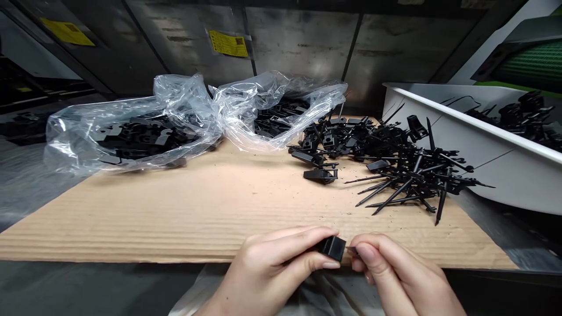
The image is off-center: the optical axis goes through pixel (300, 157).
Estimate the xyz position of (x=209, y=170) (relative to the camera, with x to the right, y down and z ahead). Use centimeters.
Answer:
(-15.3, 2.9, 23.6)

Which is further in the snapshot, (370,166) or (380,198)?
(370,166)

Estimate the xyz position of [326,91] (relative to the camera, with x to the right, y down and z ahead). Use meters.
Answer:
(0.052, -0.178, 0.281)

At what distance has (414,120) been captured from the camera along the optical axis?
0.772ft

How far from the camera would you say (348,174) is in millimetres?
242

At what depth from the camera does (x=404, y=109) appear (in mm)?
330

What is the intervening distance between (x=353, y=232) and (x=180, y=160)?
0.291 metres

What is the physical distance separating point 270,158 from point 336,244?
0.644 ft

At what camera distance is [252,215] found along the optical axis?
176 millimetres

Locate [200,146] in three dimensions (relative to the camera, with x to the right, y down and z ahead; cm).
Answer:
(-15.6, -2.3, 21.9)

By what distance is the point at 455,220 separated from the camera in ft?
0.610

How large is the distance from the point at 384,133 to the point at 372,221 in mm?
176

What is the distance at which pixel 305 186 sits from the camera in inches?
8.52

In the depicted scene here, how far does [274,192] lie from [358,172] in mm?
150

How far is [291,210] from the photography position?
184mm

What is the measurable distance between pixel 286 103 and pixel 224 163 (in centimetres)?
27.2

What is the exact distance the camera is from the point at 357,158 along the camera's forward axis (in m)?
0.267

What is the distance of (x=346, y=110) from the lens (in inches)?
21.15

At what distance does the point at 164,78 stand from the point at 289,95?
27.5cm
